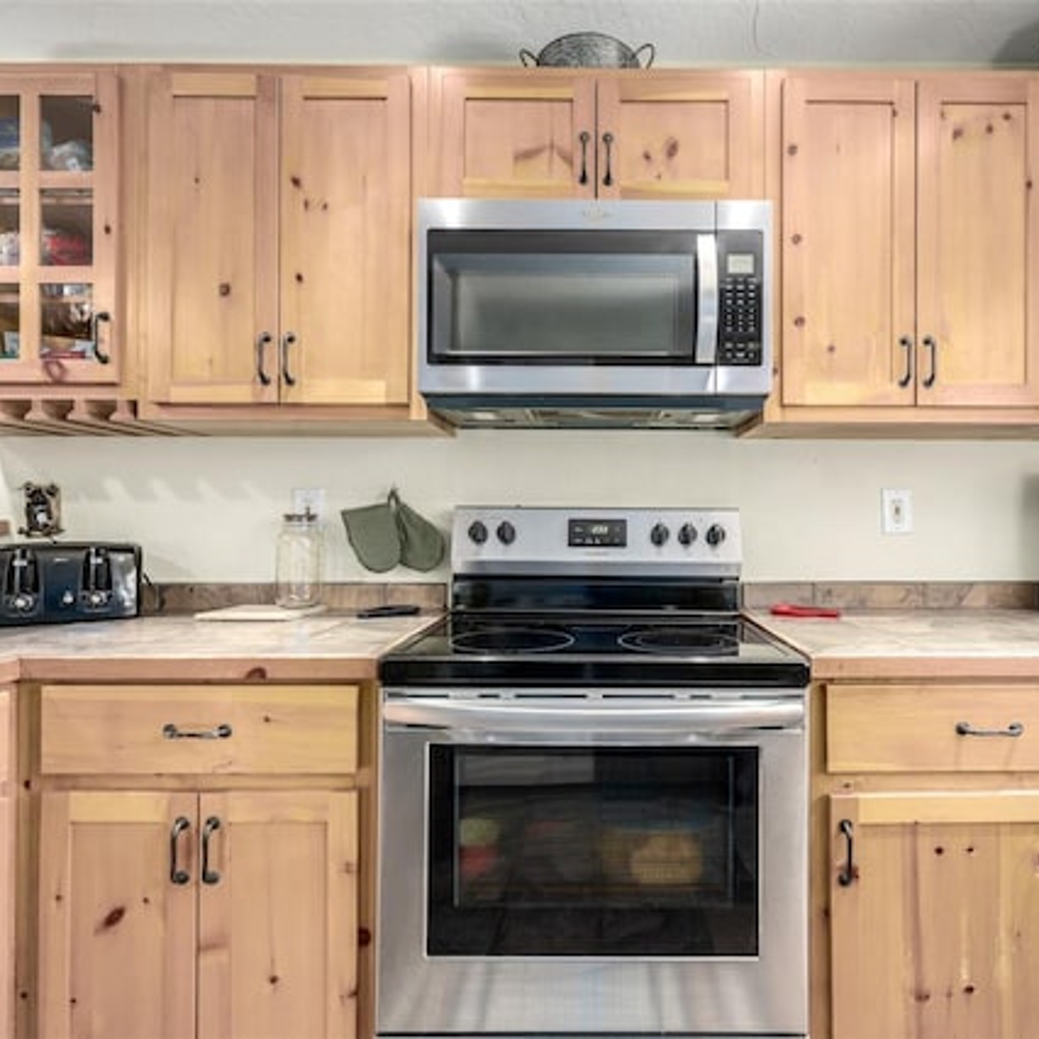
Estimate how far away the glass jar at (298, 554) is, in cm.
199.6
